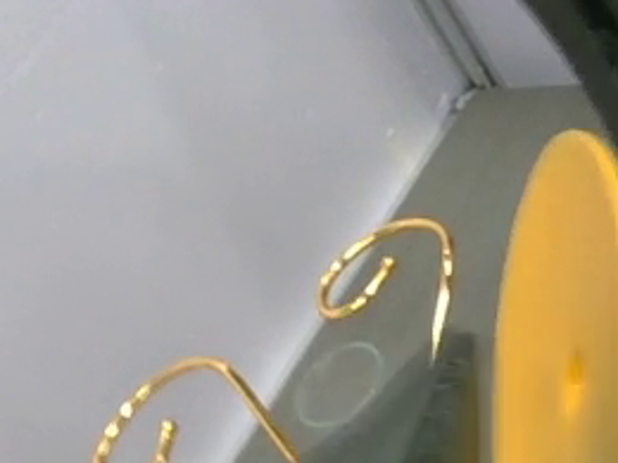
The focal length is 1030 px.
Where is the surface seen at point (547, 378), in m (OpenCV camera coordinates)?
(0.038, 0.023, 0.160)

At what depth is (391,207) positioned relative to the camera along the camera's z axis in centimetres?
104.2

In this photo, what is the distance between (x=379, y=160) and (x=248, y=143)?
0.521ft

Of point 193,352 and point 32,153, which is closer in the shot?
point 32,153

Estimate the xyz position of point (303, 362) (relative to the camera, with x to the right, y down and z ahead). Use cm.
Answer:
(-0.1, 11.5, 93.0)

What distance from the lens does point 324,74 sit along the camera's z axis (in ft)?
3.252

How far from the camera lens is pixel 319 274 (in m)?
0.994

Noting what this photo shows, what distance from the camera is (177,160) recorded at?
88.9 centimetres

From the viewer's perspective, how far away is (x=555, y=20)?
0.550ft

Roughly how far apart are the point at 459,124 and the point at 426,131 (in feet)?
0.136

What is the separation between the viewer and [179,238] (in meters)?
0.893

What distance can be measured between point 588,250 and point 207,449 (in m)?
0.797

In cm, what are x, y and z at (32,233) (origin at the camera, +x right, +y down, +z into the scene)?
(-19.0, 0.2, 81.4)

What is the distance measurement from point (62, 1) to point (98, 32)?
0.033 meters

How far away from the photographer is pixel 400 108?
3.477ft

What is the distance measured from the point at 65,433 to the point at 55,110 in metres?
0.239

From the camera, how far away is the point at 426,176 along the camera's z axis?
1.023 meters

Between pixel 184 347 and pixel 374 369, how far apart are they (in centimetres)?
24.3

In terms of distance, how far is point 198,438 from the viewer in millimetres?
904

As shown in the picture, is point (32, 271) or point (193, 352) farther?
point (193, 352)
